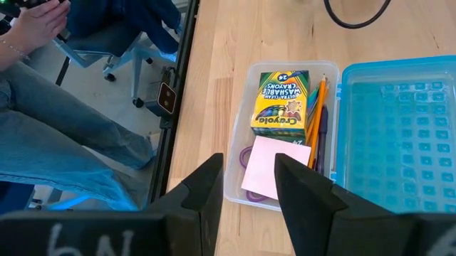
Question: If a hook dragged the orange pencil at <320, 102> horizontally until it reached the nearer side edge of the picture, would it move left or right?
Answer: right

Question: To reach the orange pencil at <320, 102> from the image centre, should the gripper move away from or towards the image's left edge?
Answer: away from

